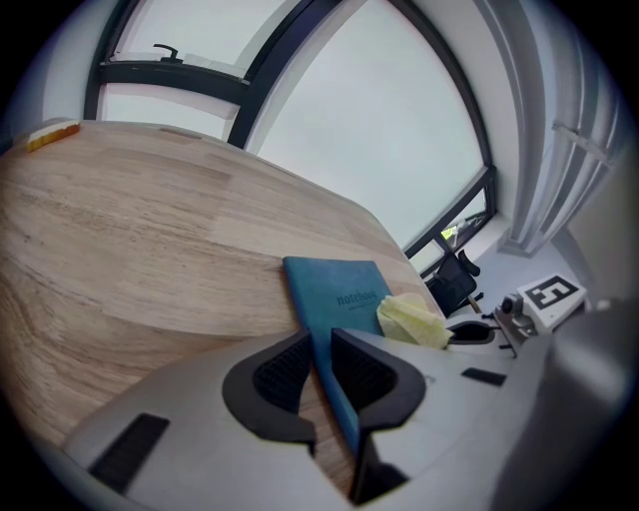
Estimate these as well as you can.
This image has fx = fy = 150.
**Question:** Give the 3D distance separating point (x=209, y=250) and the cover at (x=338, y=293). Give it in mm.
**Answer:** 125 millimetres.

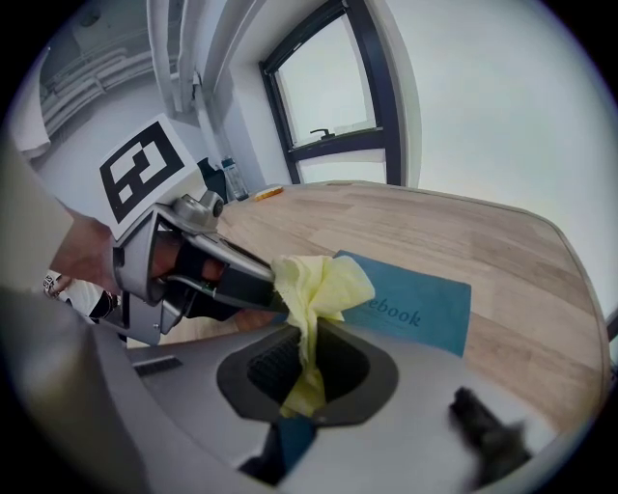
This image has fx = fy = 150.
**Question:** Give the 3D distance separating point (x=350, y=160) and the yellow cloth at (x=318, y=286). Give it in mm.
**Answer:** 934 millimetres.

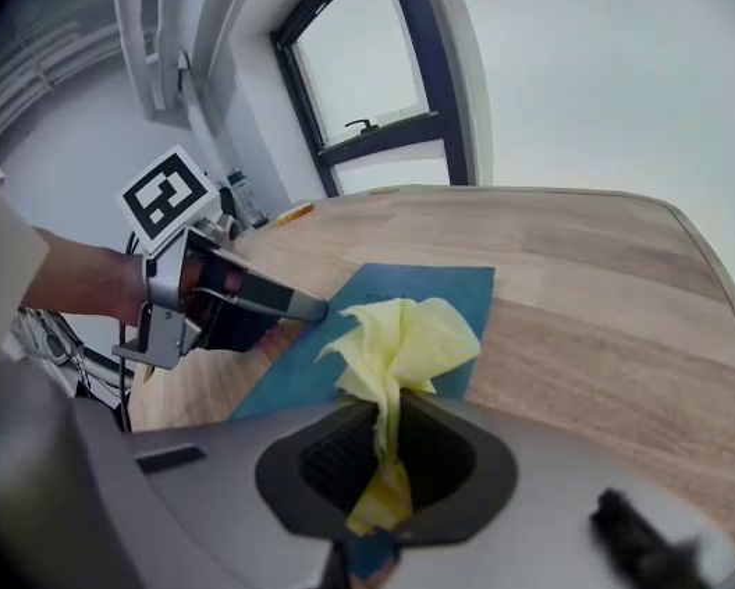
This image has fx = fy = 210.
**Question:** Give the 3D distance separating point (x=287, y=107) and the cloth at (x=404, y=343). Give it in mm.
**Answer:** 1507 millimetres.

